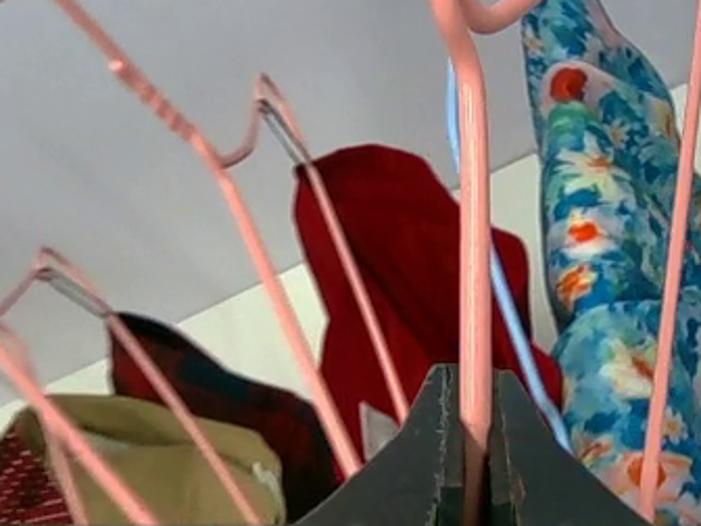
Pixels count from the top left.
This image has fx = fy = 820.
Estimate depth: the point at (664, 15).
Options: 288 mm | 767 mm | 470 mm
767 mm

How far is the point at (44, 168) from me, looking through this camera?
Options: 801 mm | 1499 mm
801 mm

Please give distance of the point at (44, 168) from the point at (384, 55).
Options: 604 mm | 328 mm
328 mm

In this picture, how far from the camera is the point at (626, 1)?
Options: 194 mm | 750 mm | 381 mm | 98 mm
750 mm

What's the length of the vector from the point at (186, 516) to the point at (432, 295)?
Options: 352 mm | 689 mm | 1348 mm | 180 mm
180 mm

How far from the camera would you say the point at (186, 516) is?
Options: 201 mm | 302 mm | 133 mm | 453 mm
453 mm

